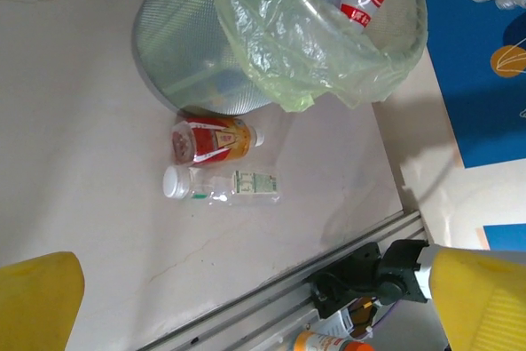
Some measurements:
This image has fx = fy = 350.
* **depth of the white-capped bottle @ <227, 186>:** 441 mm
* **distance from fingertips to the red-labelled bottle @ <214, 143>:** 350 mm
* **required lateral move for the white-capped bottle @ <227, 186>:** Left
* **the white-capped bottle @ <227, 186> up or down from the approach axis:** Down
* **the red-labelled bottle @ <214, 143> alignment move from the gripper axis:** 49 mm left, 123 mm down
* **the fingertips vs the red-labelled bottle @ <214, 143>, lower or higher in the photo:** Lower
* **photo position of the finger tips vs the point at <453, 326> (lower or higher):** Higher
